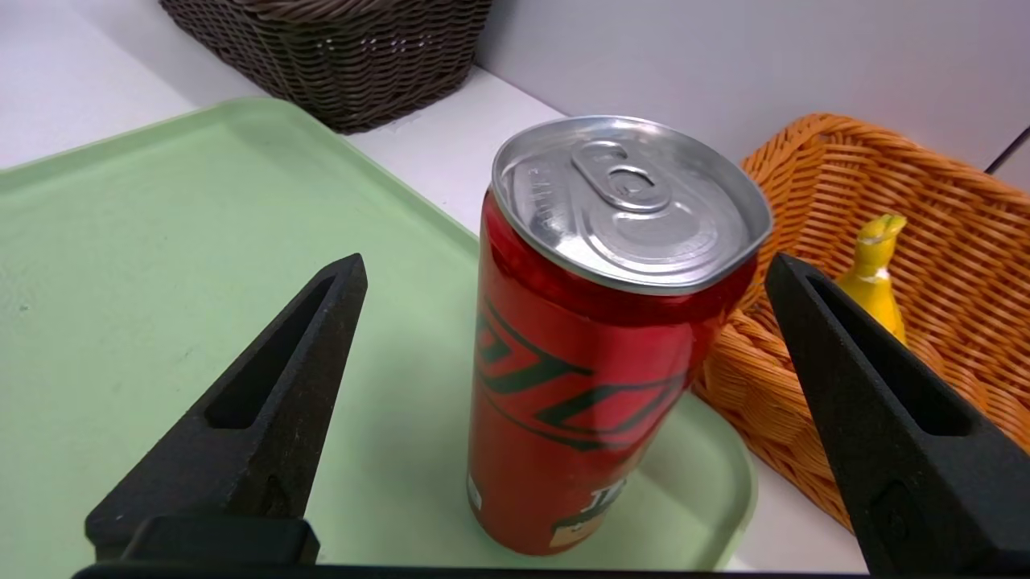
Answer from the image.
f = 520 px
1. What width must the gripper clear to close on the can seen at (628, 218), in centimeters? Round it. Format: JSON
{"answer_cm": 5}
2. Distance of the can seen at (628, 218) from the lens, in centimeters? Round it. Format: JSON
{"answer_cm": 10}
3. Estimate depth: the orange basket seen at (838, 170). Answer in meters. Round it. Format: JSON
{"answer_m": 0.29}
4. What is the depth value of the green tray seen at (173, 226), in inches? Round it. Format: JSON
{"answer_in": 11}
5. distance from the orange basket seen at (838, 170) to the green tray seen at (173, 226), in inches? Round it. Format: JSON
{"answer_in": 14}
